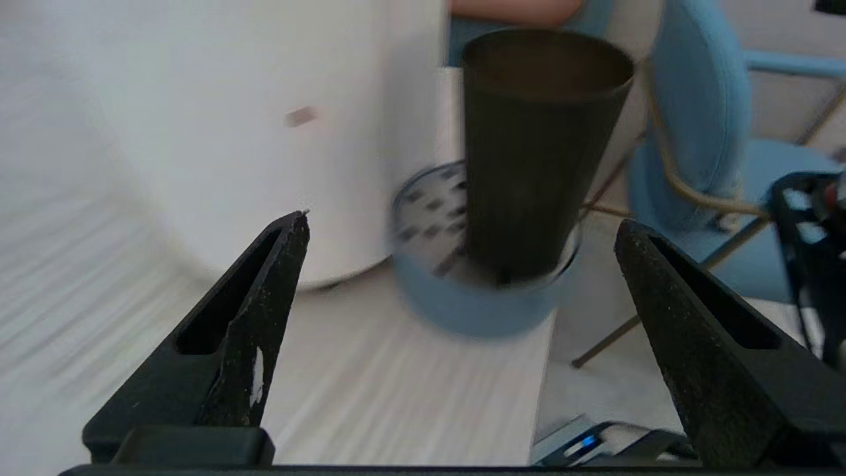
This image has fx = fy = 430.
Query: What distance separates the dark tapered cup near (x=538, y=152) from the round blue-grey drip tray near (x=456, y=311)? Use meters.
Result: 0.120 meters
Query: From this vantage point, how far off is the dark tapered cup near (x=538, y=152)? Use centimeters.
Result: 19.2 centimeters
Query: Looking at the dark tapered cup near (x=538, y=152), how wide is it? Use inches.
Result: 2.6 inches
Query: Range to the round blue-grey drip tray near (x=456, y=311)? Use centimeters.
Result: 27.3 centimeters
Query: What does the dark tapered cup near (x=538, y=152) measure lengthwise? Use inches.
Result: 5.2 inches
